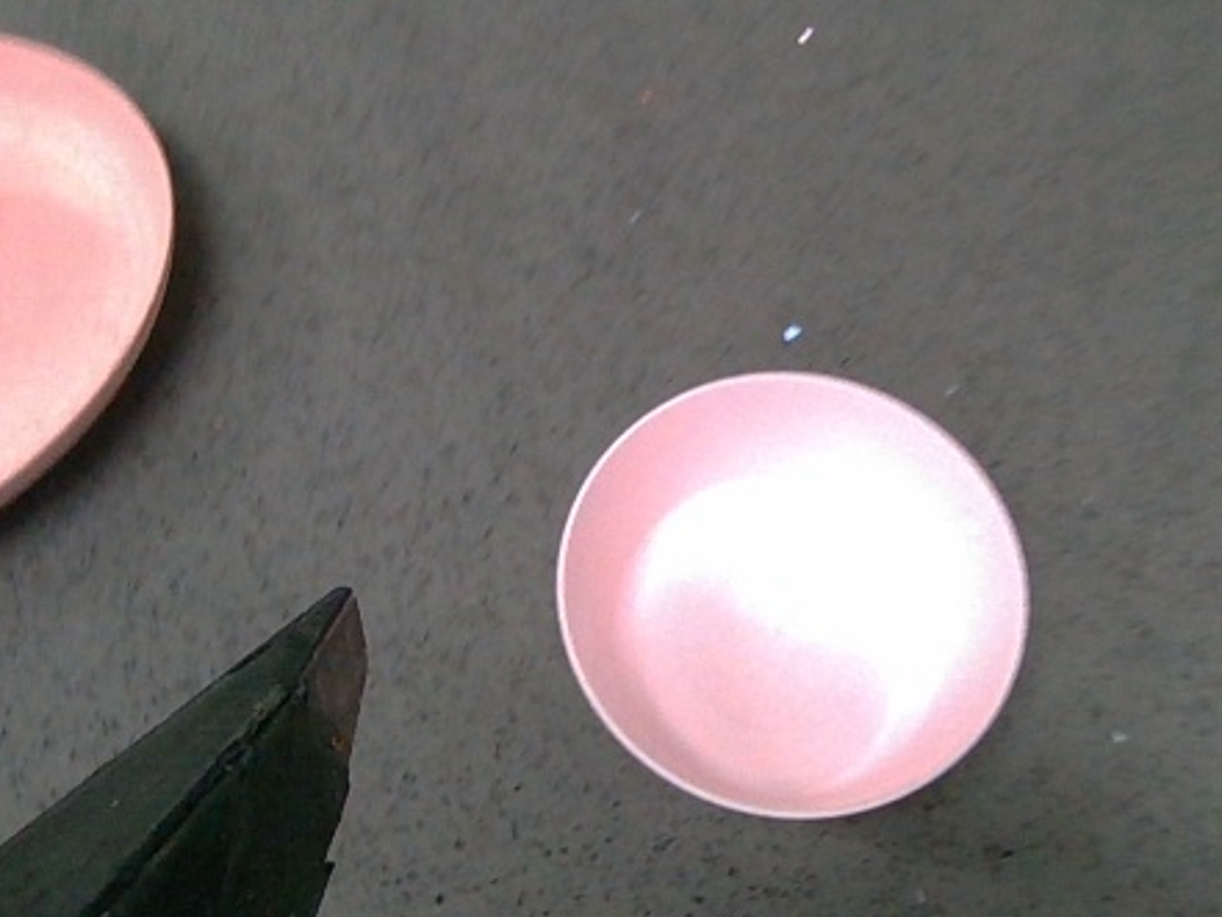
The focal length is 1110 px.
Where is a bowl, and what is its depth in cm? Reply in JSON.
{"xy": [796, 572], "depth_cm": 33.0}
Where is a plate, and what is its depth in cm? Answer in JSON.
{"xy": [26, 170], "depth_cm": 40.6}
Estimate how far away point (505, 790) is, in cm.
29.8
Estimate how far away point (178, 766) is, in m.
0.075
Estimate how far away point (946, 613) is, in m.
0.308
